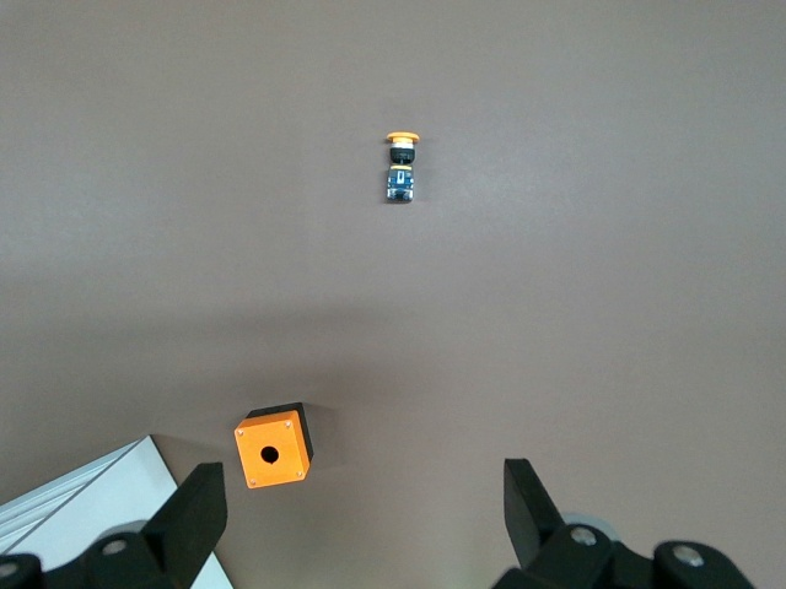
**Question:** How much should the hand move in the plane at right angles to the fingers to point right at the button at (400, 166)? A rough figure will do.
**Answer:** Right by 2 cm / up by 16 cm

